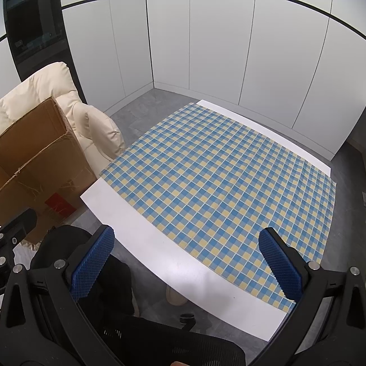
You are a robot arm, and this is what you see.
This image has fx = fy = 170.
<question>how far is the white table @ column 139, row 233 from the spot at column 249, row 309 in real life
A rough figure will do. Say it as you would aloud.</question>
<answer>Twenty-seven centimetres</answer>
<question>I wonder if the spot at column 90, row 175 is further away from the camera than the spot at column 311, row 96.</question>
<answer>Nope</answer>
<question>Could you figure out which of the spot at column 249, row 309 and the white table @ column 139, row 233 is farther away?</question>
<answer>The white table @ column 139, row 233</answer>
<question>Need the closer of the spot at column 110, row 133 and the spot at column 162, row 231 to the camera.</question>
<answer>The spot at column 162, row 231</answer>
